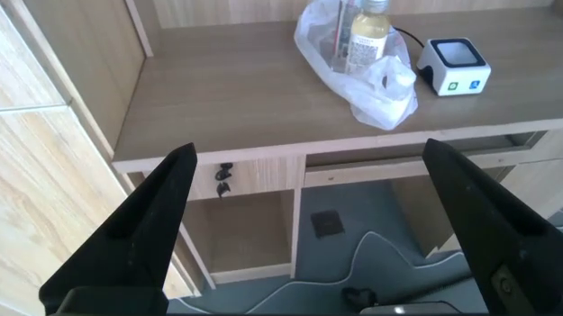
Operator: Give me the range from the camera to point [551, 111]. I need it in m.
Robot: 0.577 metres
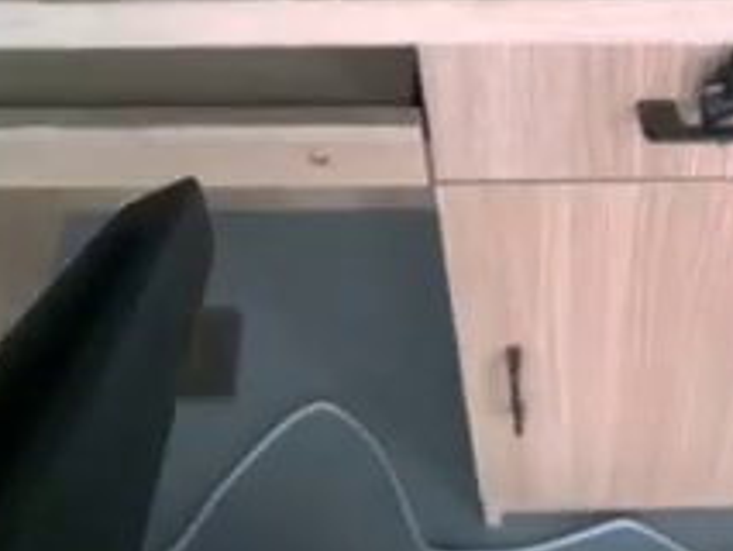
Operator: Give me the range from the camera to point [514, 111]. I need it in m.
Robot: 0.571 metres
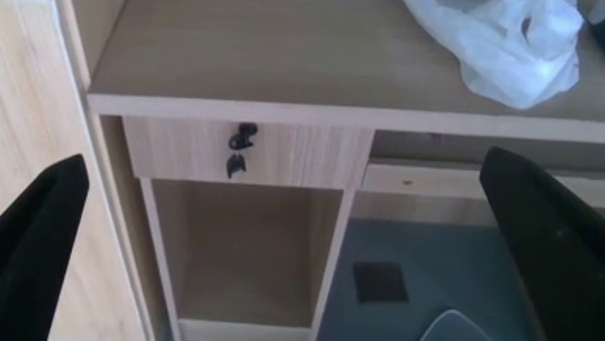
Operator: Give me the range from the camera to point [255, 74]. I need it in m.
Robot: 0.586 metres
